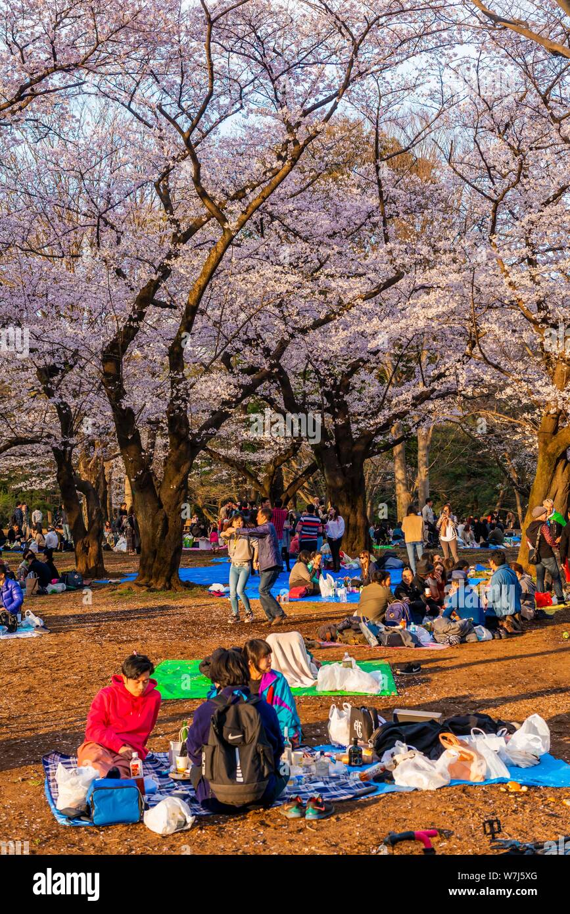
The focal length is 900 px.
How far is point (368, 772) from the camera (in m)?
6.367
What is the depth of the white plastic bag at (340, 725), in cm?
725.0
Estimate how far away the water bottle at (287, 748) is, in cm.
647.7
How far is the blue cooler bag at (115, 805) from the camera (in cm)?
556.2
